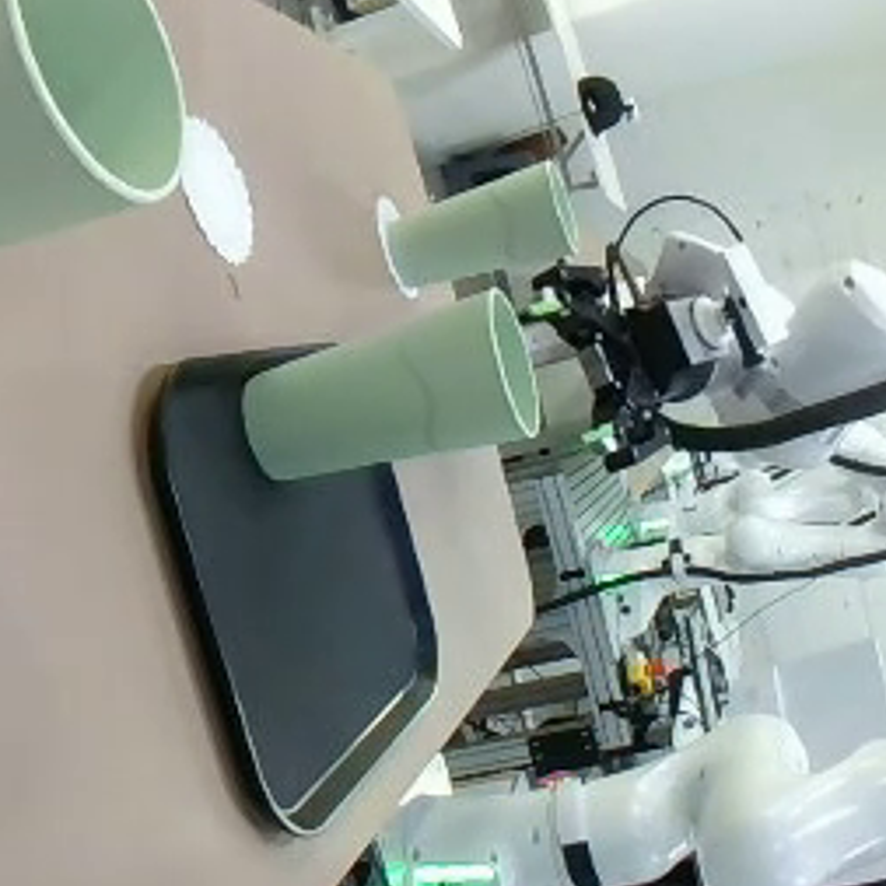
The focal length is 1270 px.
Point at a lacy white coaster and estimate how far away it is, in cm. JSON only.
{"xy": [215, 187], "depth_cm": 75.9}
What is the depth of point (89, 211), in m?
0.315
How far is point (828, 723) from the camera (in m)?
2.643
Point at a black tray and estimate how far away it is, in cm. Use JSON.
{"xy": [299, 572], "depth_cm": 75.3}
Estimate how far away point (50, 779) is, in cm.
48.7
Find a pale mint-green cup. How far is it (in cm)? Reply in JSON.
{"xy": [5, 106], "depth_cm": 27.7}
